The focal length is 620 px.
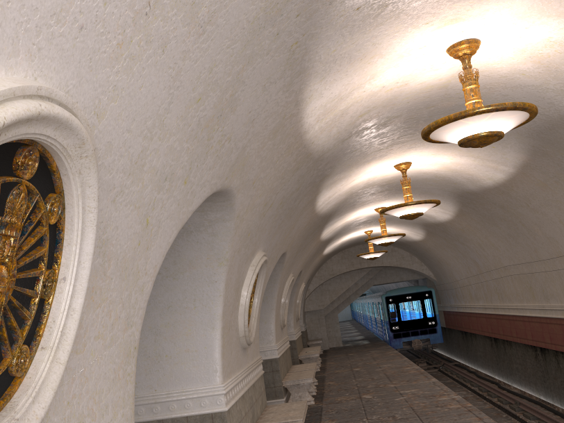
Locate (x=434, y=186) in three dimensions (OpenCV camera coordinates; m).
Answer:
(3.07, -0.50, 12.45)

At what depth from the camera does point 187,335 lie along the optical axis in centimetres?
611

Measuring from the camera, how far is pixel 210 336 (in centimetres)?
610

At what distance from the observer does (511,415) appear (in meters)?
13.6

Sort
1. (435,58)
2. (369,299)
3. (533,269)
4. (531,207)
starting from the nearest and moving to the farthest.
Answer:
(435,58), (531,207), (533,269), (369,299)

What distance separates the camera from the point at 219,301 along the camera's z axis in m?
6.05

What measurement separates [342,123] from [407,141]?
2.57 meters

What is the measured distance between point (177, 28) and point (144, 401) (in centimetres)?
447

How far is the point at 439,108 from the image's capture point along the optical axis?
7.54 m

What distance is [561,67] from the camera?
614 centimetres

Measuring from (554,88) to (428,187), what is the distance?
6.08m

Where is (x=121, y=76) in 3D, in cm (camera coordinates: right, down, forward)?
(-62, -52, 237)

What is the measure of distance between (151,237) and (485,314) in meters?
16.4

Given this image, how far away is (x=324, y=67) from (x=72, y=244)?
2.91 m

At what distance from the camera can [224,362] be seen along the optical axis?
6.26m

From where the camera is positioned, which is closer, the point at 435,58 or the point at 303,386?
the point at 435,58

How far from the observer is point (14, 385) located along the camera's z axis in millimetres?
2082

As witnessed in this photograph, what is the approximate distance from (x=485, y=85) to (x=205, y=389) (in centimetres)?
439

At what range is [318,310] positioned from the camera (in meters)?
26.0

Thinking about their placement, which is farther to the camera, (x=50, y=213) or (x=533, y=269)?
(x=533, y=269)

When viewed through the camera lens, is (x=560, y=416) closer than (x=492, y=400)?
Yes

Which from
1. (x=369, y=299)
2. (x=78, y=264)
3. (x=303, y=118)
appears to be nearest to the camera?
(x=78, y=264)

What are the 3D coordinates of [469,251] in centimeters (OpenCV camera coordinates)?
(513, 110, 1687)
